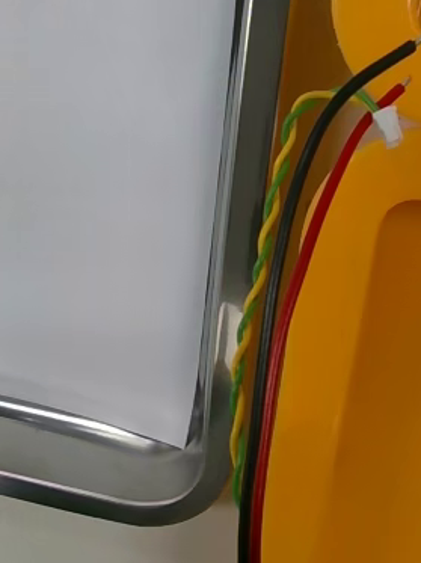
camera-to-spot at pixel 130,92 distance (inches) = 7.9
the spot at pixel 64,504 camera distance (inches) = 8.8
farther item, the spot at pixel 44,216 vs the spot at pixel 52,530 = spot at pixel 52,530
the spot at pixel 394,15 vs the spot at pixel 135,483 nearer camera = spot at pixel 394,15
